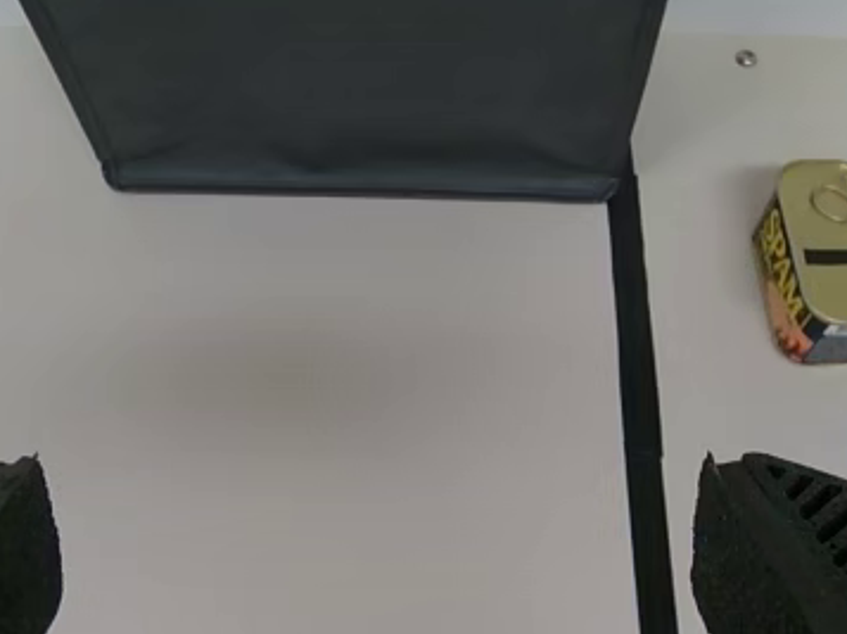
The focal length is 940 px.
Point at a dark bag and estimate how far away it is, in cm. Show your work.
Position in the image: (259, 22)
Endpoints: (36, 27), (658, 27)
Size in the image = 658 − 36 = 622 px
True size ≈ 29.5 cm
Depth = focal length × true size ÷ size in the image = 940 × 29.5 ÷ 622 = 44.6 cm
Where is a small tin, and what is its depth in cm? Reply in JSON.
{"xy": [824, 241], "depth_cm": 47.4}
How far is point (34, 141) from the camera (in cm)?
55.6
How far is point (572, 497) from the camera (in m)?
0.464
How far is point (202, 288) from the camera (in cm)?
51.3
